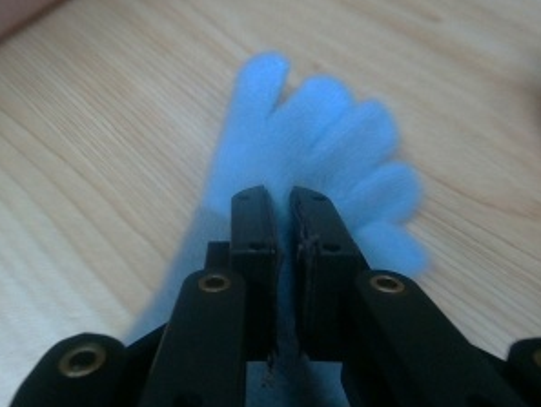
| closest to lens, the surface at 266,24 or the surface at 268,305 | the surface at 268,305 |
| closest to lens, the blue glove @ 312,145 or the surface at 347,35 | the blue glove @ 312,145 |
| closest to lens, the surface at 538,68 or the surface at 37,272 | the surface at 37,272 |
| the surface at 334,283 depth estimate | 0.071 metres |
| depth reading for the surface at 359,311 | 0.064 metres |
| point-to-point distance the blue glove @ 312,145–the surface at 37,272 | 0.096 metres |
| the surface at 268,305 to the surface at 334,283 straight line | 0.013 metres |
